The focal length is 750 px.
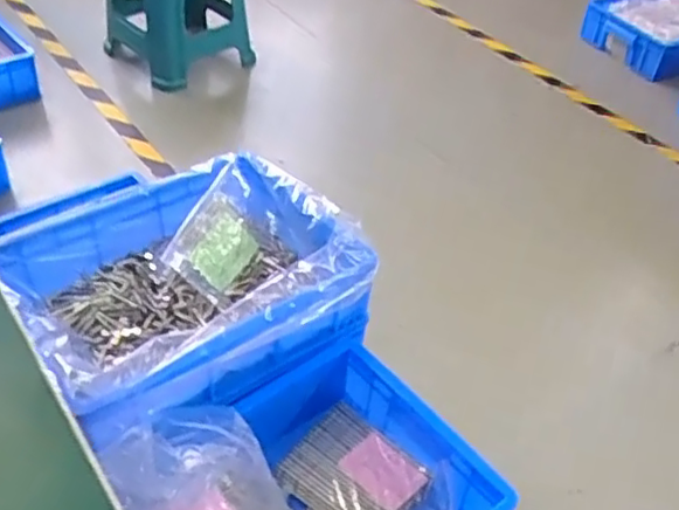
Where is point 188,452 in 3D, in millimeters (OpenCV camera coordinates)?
(-141, 185, 707)

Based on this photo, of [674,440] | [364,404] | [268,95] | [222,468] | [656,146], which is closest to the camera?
[222,468]

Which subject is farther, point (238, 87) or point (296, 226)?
point (238, 87)

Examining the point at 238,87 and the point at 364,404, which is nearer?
the point at 364,404

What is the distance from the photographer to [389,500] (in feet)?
2.860

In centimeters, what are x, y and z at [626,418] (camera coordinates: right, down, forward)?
(47.7, 27.1, 121.6)

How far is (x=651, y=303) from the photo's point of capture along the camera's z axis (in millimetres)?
1381

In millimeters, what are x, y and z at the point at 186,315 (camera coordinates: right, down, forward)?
(-189, 75, 941)

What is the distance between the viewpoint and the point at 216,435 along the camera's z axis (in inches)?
28.67

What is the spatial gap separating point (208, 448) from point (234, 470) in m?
0.042

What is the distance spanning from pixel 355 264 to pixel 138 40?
0.900 meters

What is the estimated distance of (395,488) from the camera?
0.881m

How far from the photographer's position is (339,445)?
93.3cm

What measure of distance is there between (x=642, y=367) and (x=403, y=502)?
0.666 meters

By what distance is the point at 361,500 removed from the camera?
871 millimetres

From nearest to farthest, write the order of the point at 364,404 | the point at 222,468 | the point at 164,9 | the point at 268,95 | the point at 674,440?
the point at 222,468 < the point at 364,404 < the point at 674,440 < the point at 164,9 < the point at 268,95

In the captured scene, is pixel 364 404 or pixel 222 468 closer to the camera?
pixel 222 468

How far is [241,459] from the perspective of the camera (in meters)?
0.732

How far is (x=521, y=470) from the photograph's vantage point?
1.213 meters

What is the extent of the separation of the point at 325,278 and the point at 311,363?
0.120m

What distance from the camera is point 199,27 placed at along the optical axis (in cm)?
173.6

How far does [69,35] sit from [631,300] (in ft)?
5.671

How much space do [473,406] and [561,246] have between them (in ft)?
1.596
